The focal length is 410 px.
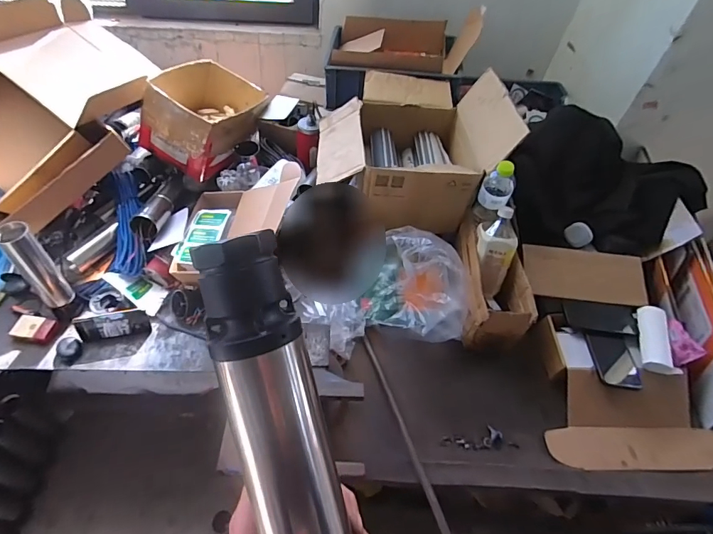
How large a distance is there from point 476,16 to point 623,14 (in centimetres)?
47.4

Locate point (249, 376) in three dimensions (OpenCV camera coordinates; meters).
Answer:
(-0.070, 0.070, 0.270)

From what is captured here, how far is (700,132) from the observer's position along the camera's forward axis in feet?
4.01

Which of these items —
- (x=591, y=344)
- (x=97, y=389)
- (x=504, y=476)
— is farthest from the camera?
(x=97, y=389)

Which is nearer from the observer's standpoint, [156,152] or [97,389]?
[156,152]

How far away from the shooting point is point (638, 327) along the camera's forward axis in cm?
94.6

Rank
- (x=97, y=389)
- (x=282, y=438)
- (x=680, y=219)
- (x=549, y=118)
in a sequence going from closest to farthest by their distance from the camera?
(x=282, y=438), (x=680, y=219), (x=549, y=118), (x=97, y=389)

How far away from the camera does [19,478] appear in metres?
1.28

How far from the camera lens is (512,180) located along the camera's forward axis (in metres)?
0.90

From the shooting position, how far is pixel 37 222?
999 mm

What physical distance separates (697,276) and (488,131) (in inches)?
23.10

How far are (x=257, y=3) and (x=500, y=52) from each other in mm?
974

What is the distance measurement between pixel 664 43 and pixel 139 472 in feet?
6.59

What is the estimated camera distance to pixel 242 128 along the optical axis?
3.974 feet

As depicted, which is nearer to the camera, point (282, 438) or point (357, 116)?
point (282, 438)

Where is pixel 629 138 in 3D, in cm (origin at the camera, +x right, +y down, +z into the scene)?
(87.5, -42.0, 133.6)

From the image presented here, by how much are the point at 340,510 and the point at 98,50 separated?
1.54 m

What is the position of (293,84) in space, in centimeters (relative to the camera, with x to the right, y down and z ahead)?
(-22.2, -63.8, 137.6)

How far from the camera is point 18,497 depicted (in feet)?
4.21

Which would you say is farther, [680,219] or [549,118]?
[549,118]

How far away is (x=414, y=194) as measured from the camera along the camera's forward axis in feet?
3.09

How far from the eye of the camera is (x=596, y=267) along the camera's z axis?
3.186 feet

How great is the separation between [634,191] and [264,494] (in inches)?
43.59
